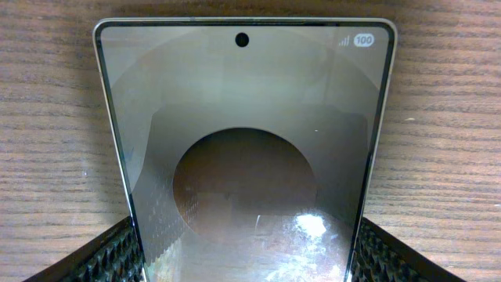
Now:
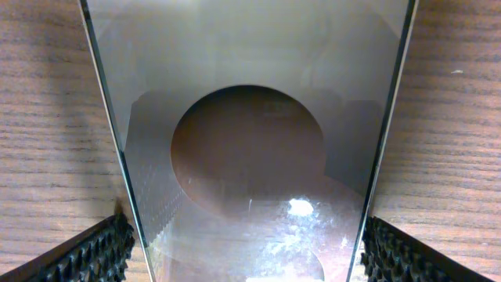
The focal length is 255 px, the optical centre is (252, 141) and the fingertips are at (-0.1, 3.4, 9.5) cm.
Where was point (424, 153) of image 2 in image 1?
[388, 187]
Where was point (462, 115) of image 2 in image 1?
[418, 155]
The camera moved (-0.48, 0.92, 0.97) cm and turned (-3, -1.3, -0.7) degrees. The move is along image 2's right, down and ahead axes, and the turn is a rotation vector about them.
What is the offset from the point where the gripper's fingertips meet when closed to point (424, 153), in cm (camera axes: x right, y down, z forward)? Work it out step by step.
Match in image 1: (388, 187)
Lens distortion: small
Without the rotation = (388, 187) rotated by (3, 1.3, 0.7) degrees = (394, 176)
Disparity in x = 394 - 424 = -30 px
Pixels from centre = 394 - 252 = 142 px
Depth = (focal length · move right - pixels from centre · move ahead) / disparity = (255 · (-0.48) - 142 · 0.97) / (-30) = (-122.4 - 137.74) / (-30) = -260.14 / (-30) = 8.7 cm
Right of the camera = (x - centre x) · depth / focal length = (424 - 252) · 8.7 / 255 = 5.9 cm
Down from the camera = (y - centre y) · depth / focal length = (153 - 141) · 8.7 / 255 = 0.4 cm
Offset = (right, down, depth) - fingertips = (5.9, 0.4, 8.7) - (-0.1, 3.4, 9.5) = (6.0, -3.0, -0.8) cm
Is that point where the fingertips would close? no
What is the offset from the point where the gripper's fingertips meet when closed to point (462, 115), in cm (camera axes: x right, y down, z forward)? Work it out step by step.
Match in image 1: (418, 155)
Lens distortion: small
Without the rotation = (418, 155) rotated by (3, 1.3, 0.7) degrees = (426, 144)
Disparity in x = 426 - 462 = -36 px
Pixels from centre = 426 - 252 = 174 px
Depth = (focal length · move right - pixels from centre · move ahead) / disparity = (255 · (-0.48) - 174 · 0.97) / (-36) = (-122.4 - 168.78) / (-36) = -291.18 / (-36) = 8.1 cm
Right of the camera = (x - centre x) · depth / focal length = (462 - 252) · 8.1 / 255 = 6.7 cm
Down from the camera = (y - centre y) · depth / focal length = (115 - 141) · 8.1 / 255 = -0.8 cm
Offset = (right, down, depth) - fingertips = (6.7, -0.8, 8.1) - (-0.1, 3.4, 9.5) = (6.8, -4.2, -1.4) cm
Is that point where the fingertips would close? no
